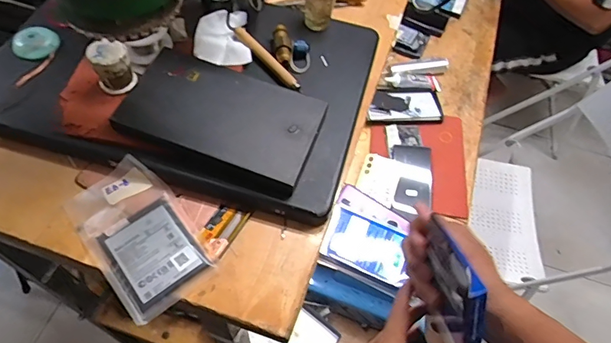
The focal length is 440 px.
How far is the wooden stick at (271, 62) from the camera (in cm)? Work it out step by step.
Edges: (235, 28), (297, 88)
Actual size across the line of sight ~ 9.3 cm
Apparent size = sqrt((297 - 235)**2 + (88 - 28)**2) = 86 px
Depth = focal length * actual size / apparent size = 440 * 9.3 / 86 = 47.6 cm
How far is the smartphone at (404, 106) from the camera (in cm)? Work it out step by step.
Edges: (368, 110), (442, 111)
Actual size across the line of sight ~ 16.9 cm
Apparent size = sqrt((442 - 368)**2 + (111 - 110)**2) = 74 px
Depth = focal length * actual size / apparent size = 440 * 16.9 / 74 = 100.5 cm
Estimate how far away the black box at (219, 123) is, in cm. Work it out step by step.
Edges: (129, 93), (308, 155)
Actual size across the line of sight ~ 18.1 cm
Apparent size = sqrt((308 - 129)**2 + (155 - 93)**2) = 189 px
Depth = focal length * actual size / apparent size = 440 * 18.1 / 189 = 42.1 cm
